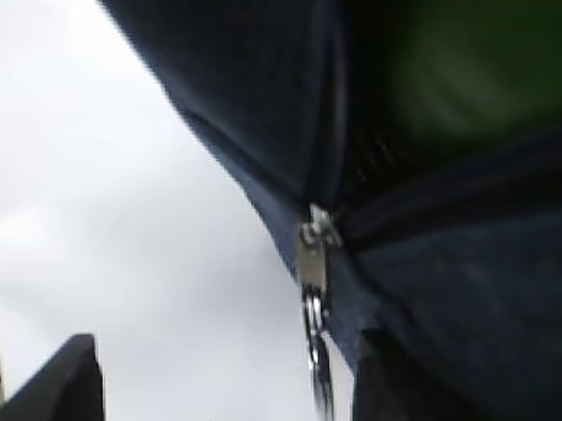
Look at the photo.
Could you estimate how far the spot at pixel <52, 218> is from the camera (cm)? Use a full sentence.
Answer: From the viewpoint of this photo, the spot at pixel <52, 218> is 25.2 centimeters away.
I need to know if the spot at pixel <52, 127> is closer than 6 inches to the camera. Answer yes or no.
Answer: No
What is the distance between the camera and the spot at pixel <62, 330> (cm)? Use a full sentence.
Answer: The camera is separated from the spot at pixel <62, 330> by 22.8 centimeters.
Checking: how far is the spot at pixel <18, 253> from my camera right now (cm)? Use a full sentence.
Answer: Seen from the camera, the spot at pixel <18, 253> lies at a depth of 24.8 centimeters.
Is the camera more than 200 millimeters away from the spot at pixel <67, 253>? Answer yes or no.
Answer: Yes
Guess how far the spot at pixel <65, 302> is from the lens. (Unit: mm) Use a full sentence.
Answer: From the viewpoint of this photo, the spot at pixel <65, 302> is 234 millimeters away.
